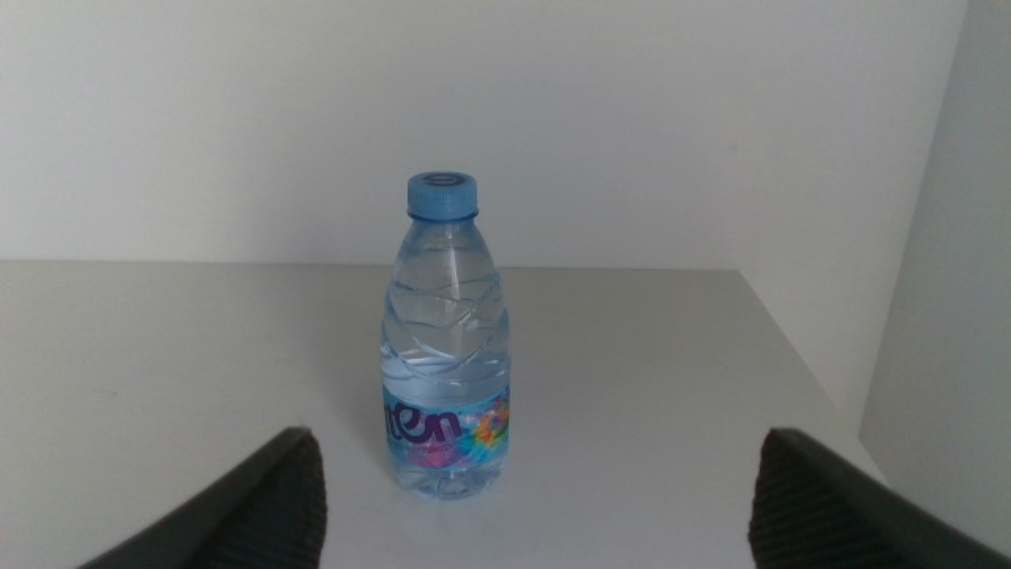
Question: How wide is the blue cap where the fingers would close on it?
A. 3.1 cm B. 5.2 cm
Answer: A. 3.1 cm

